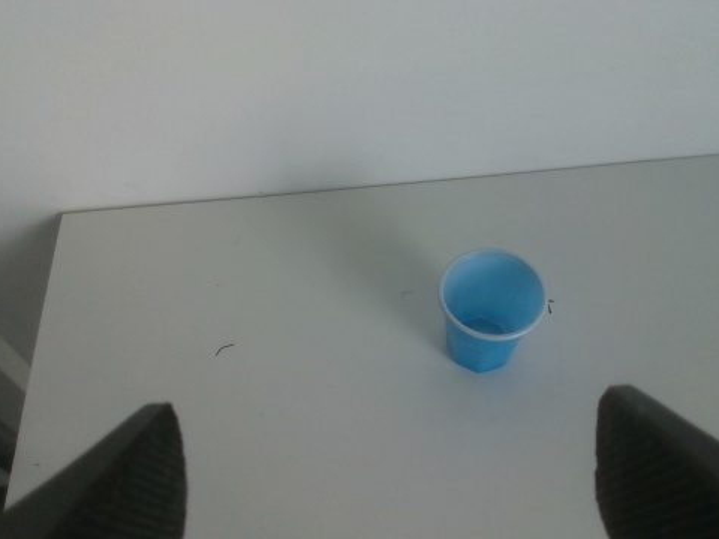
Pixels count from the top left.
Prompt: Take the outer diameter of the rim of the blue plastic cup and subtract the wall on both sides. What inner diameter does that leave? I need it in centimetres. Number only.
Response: 6.3

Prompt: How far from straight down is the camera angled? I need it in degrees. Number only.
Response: 35

